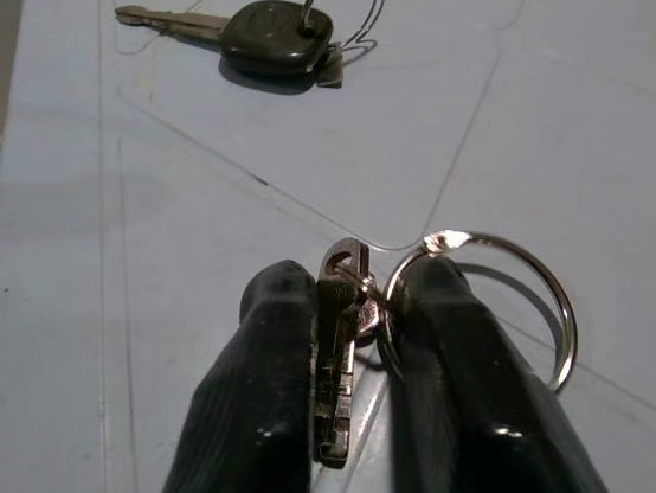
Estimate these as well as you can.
> Where along the depth axis is pixel (x=136, y=111), counting from the camera? A rough figure will do.
144 millimetres
> Work out how far pixel (x=645, y=383) is from the camera's viewpoint. A rough figure will do.
108 millimetres
> Give the depth of pixel (x=347, y=234) relative to the camera. A rough figure will do.
123 millimetres
